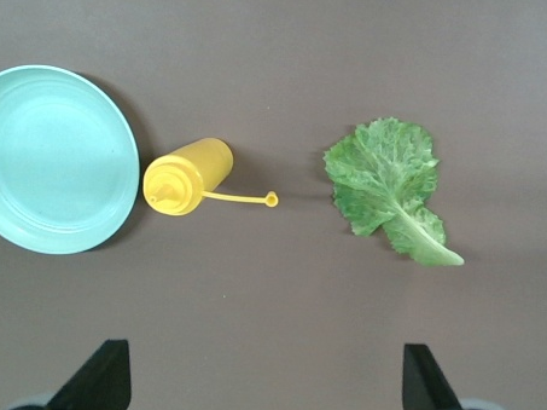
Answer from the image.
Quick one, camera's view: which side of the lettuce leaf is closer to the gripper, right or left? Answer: Left.
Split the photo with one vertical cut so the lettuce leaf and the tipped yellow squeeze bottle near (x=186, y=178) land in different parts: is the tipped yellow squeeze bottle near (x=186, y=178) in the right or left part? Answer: Left.
